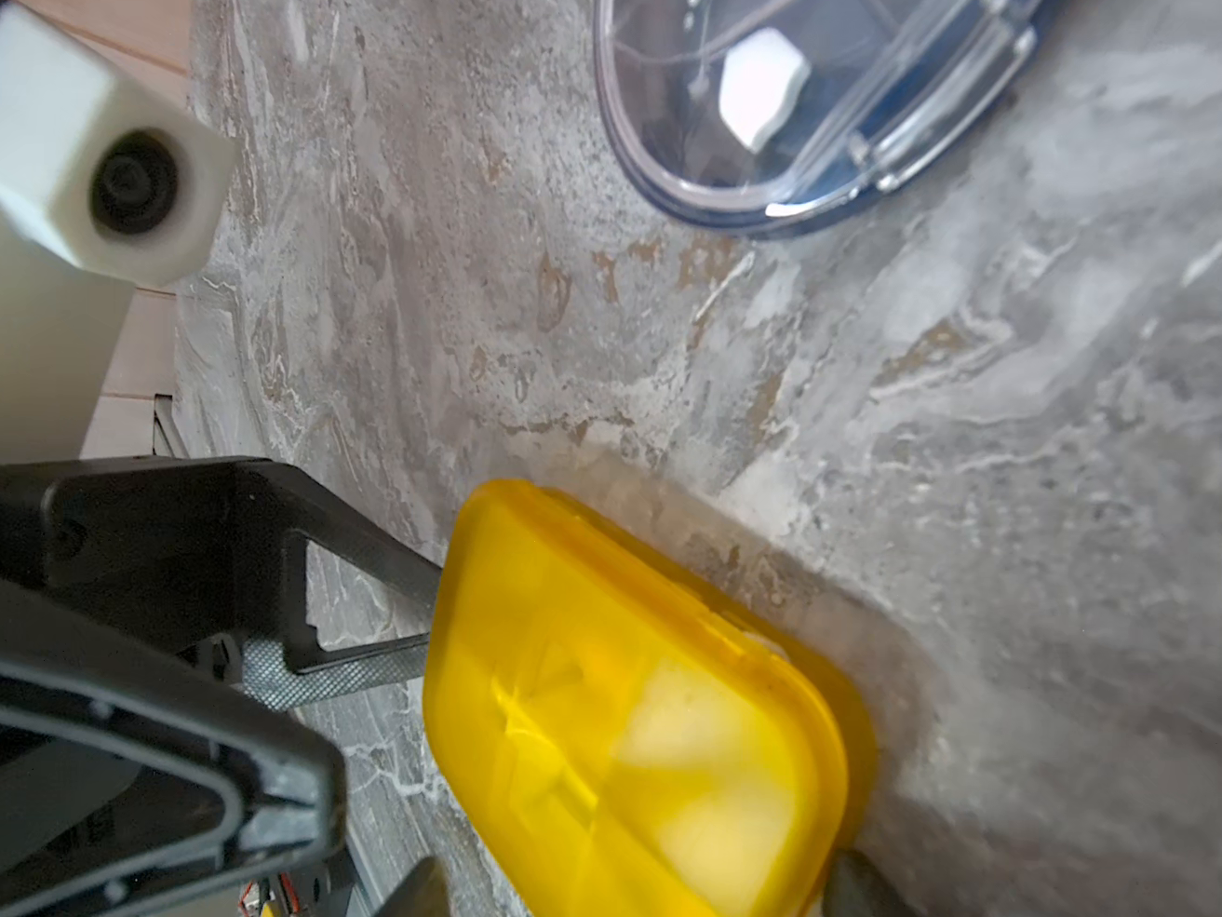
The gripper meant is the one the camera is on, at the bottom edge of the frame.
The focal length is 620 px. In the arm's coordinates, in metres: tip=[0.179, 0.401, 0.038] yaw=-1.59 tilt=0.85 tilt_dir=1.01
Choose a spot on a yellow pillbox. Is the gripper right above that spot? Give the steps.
Yellow pillbox: pixel (640, 788)
Spot straight below the gripper: (668, 880)
Gap right in the picture ≈ -0.006 m
Gap up in the picture ≈ 0.012 m
Picture right, in the arm's axes = (cos(yaw), sin(yaw)) = (cos(-1.59), sin(-1.59)) = (-0.019, -1.000)
Picture up, in the arm's axes = (-sin(yaw), cos(yaw)) = (1.000, -0.019)
Move = gap right * picture right + gap up * picture up = -0.006 * (-0.019, -1.000) + 0.012 * (1.000, -0.019) = (0.012, 0.006) m
Goal = tip + move = (0.179, 0.401) + (0.012, 0.006) = (0.191, 0.407) m
Length of the move = sqrt(0.012^2 + 0.006^2) = 0.013 m
Lined up (within 0.02 m)? 0.013 < 0.02, so yes
